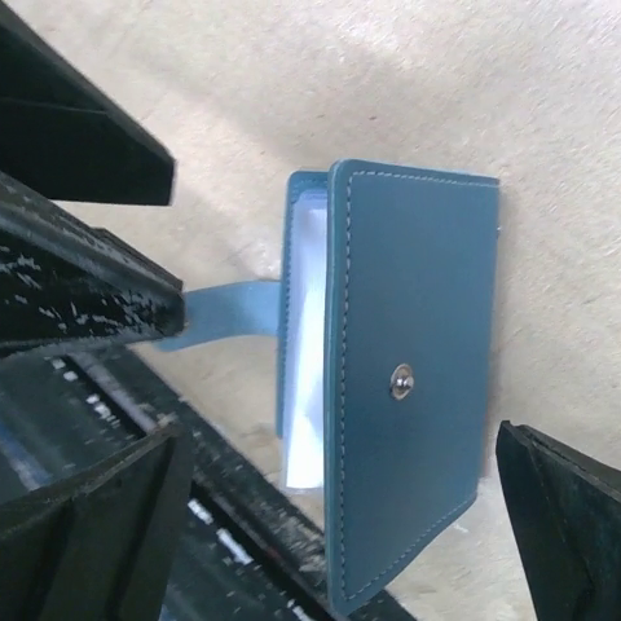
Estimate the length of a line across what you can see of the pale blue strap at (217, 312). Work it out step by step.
Physical span ≈ 2.1 cm
Opposite edges: (213, 287), (221, 338)
Apparent span = √((221 - 213)² + (338 - 287)²) = 52 px
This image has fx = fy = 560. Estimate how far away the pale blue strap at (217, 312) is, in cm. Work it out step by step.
Distance = focal length · physical span / apparent span = 560 · 2.1 / 52 = 22.6 cm
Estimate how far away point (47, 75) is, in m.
0.129
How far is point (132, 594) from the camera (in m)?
0.105
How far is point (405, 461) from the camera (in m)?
0.149
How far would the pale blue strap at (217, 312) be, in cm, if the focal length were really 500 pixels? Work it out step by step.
Distance = focal length · physical span / apparent span = 500 · 2.1 / 52 = 20.2 cm
